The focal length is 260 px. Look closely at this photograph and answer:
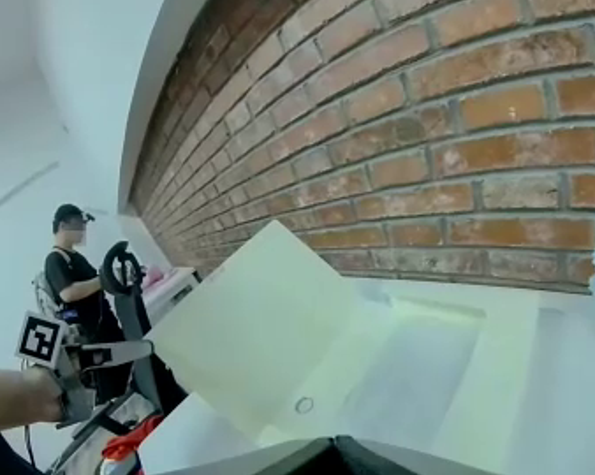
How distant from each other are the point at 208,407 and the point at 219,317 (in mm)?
189

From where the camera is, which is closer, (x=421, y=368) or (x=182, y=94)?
(x=421, y=368)

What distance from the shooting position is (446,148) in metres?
0.365

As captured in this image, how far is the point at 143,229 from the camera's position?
7.661ft

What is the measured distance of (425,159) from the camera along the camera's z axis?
0.398 metres

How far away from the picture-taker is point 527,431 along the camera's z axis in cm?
15.8

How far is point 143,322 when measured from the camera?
2.343 ft

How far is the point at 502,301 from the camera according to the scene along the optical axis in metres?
0.340

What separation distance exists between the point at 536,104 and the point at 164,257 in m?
2.637

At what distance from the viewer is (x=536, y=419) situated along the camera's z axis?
0.536 feet

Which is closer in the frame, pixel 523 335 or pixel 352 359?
pixel 523 335

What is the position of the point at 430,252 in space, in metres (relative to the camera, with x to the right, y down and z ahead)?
(0.245, 0.019, 0.462)

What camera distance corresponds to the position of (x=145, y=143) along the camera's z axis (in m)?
1.243

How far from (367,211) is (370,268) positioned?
142 millimetres

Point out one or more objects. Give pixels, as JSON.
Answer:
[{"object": "cover", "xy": [256, 326]}, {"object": "person", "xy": [71, 273]}]

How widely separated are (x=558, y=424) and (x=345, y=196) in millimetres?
512

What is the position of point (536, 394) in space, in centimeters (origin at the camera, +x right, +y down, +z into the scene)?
(26.1, 15.7, 18.6)

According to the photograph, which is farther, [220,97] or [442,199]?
[220,97]
